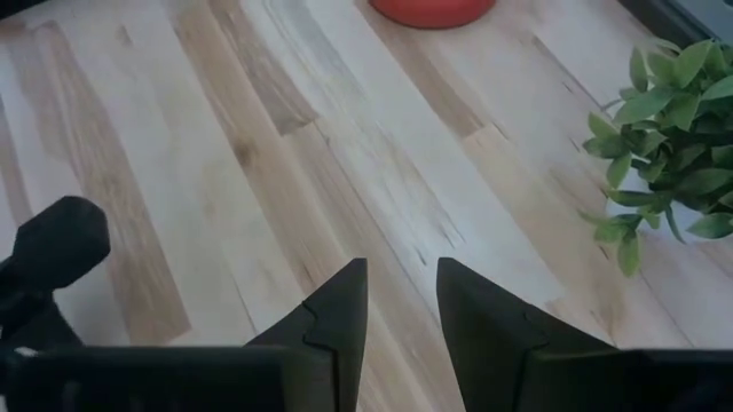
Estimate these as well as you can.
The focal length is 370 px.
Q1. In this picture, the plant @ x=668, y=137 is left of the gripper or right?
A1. Right!

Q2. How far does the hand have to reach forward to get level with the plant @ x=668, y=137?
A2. 4.2 in ahead.

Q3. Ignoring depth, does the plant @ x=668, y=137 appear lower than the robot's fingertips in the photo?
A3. No.

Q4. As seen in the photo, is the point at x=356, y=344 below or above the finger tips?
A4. In the photo, the point at x=356, y=344 is below the finger tips.

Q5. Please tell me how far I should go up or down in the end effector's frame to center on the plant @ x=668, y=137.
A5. 0.8 in up in the wrist view.

